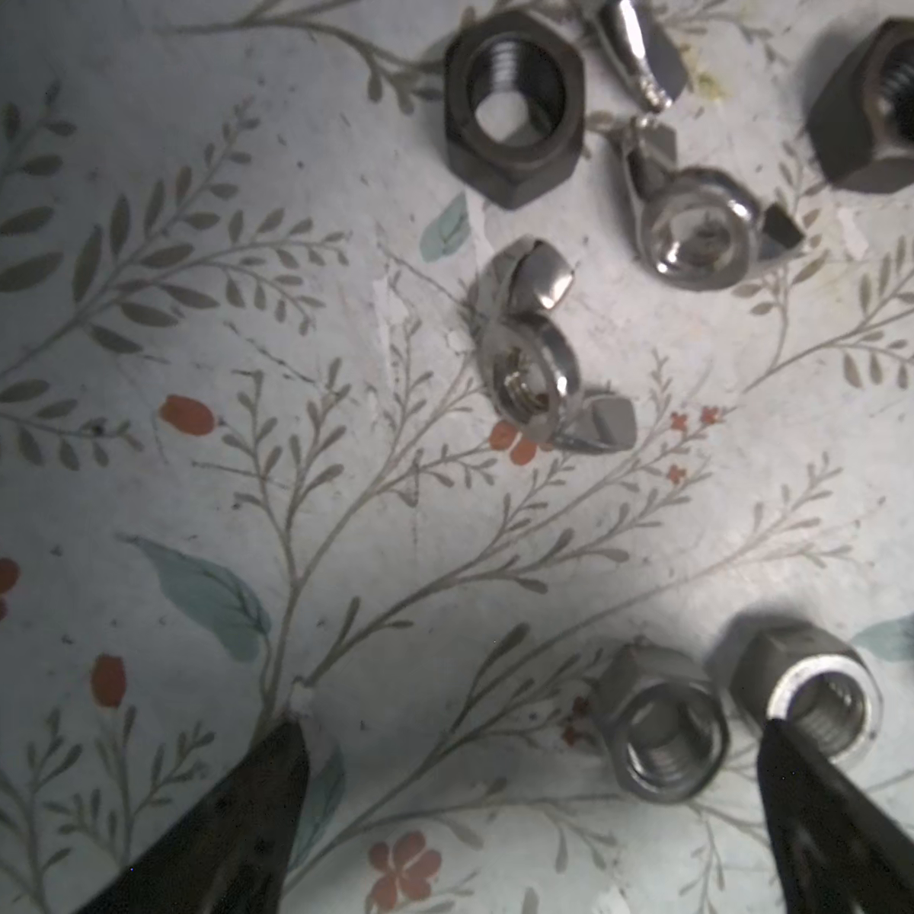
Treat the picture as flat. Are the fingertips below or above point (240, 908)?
above
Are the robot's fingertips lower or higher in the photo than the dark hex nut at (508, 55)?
lower
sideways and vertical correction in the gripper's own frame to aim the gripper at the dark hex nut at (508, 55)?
4 millimetres to the left, then 105 millimetres up
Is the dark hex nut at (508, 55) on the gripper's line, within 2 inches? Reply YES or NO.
NO
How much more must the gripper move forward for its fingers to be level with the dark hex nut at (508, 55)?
42 millimetres
